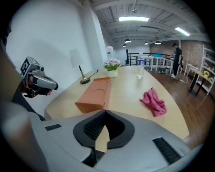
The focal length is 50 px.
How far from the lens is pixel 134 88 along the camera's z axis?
0.336m

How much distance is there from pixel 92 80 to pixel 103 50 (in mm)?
1132

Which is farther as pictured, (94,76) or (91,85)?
(94,76)

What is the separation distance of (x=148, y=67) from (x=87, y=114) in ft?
12.616

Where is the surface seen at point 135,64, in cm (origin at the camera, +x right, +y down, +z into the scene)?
(208.1, -143.5, 310.3)

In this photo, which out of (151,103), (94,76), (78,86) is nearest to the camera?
(151,103)

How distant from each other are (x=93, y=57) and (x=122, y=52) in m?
4.540

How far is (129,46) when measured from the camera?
405.9 cm

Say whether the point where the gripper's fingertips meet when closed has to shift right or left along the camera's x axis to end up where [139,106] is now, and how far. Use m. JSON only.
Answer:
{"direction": "right", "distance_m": 0.176}

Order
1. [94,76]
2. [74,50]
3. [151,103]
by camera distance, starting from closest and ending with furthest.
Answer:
[151,103], [74,50], [94,76]

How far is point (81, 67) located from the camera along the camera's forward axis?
845mm

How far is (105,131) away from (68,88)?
61.8 centimetres

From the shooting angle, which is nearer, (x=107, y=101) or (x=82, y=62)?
(x=107, y=101)

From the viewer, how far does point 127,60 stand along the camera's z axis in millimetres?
3483

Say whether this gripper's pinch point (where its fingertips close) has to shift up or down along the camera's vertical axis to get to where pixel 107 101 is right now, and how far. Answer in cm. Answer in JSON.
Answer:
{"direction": "down", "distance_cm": 3.3}

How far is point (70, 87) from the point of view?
554 millimetres

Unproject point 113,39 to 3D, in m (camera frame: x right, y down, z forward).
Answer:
(0.775, -4.517, 3.916)

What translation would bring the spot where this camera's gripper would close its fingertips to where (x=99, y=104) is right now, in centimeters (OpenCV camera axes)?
(-1.9, 2.3, 8.6)

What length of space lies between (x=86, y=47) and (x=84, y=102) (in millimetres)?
1263

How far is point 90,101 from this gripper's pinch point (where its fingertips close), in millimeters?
129

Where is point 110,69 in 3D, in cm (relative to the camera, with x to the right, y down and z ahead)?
(4.5, -16.9, 52.6)

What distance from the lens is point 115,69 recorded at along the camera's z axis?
20.86 inches

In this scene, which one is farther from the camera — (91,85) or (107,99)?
(91,85)

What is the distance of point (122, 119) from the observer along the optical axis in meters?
0.063

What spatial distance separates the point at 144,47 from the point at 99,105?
6.675 meters

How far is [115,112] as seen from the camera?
89mm

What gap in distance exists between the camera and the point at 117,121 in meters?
0.066
